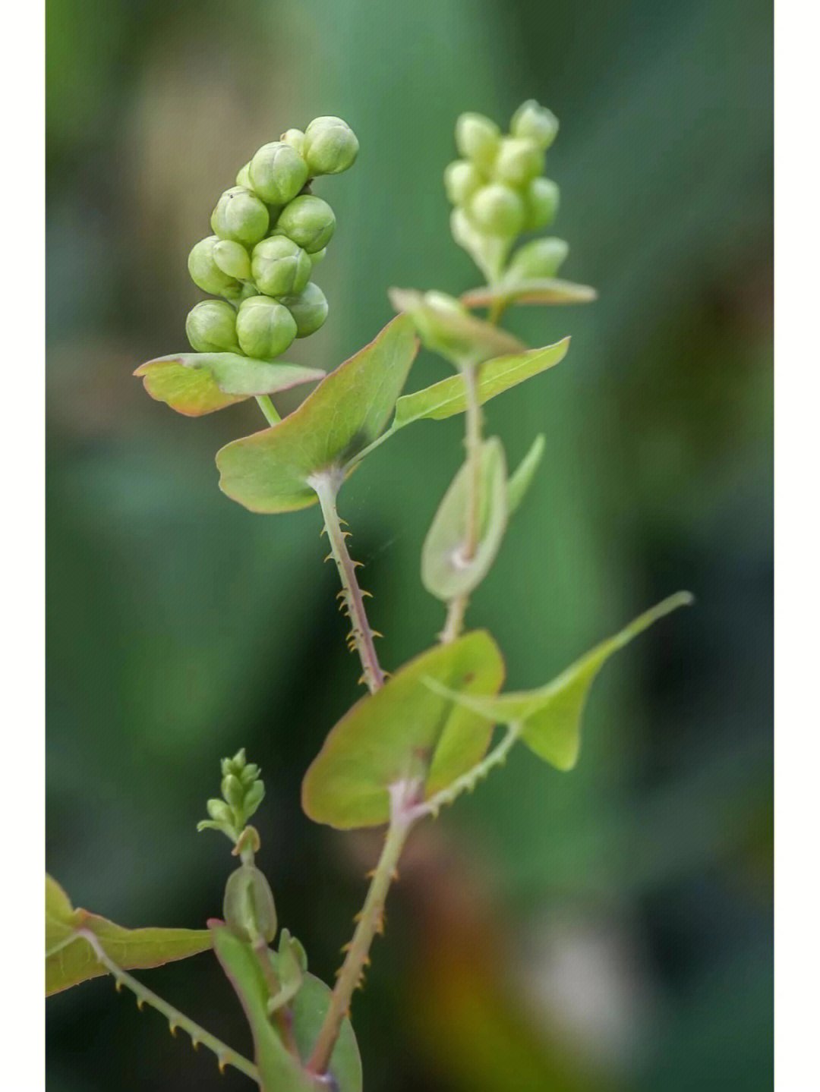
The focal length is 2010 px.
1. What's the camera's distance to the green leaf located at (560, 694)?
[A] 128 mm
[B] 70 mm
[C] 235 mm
A
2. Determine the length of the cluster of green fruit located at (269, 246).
17 mm
